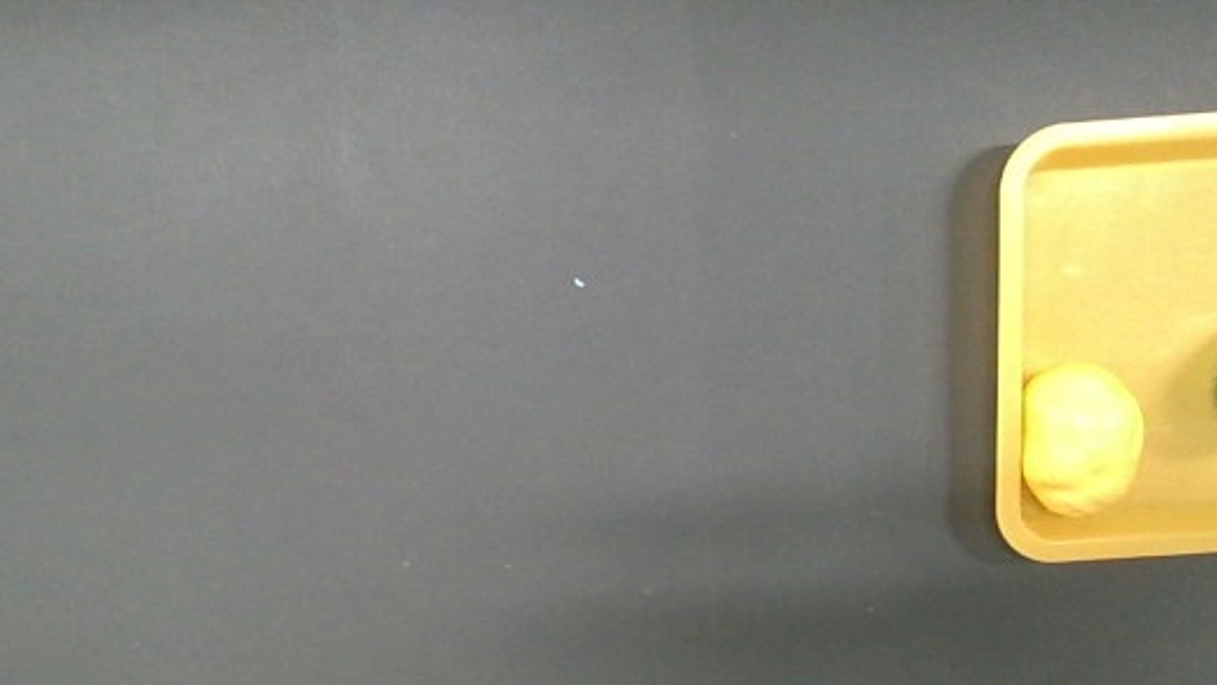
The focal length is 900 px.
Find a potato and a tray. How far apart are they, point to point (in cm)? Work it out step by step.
Potato: at (1077, 439), depth ~ 51.9 cm
Tray: at (1100, 151), depth ~ 52.8 cm
Offset across the image ~ 17.3 cm
Depth offset = 52.8 - 51.9 = 0.9 cm
Straight-line distance = sqrt(offset across the image**2 + depth offset**2) = sqrt(17.3**2 + 0.9**2) = 17.3 cm
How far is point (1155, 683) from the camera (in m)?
0.595
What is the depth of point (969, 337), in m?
0.561
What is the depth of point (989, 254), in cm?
55.3
